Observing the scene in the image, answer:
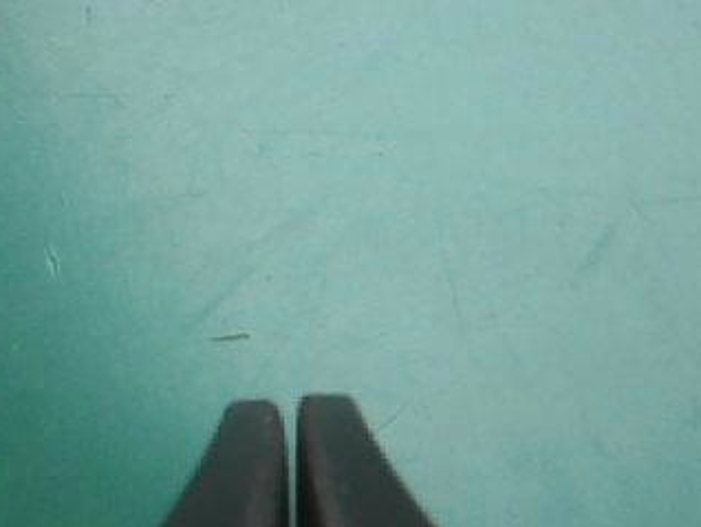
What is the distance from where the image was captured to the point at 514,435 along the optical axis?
290mm

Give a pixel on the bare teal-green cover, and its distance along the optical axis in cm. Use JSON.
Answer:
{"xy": [512, 49], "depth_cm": 31.1}

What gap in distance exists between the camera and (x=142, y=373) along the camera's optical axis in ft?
0.936

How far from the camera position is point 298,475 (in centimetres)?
10.2

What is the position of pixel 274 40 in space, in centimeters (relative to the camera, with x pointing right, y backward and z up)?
(-2.2, -30.6, 6.4)

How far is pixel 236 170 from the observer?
0.298m

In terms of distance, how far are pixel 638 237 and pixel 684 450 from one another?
5.7 cm

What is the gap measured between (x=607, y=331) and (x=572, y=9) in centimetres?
9.3

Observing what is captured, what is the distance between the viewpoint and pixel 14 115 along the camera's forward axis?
29.6 cm

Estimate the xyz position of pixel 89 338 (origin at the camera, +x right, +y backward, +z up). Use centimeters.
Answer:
(-6.9, -28.6, -2.0)

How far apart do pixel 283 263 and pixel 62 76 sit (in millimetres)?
82

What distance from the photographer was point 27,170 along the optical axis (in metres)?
0.293

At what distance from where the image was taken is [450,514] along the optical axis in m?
0.285

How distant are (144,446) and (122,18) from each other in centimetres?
12.0

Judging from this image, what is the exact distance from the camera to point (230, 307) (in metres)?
0.291
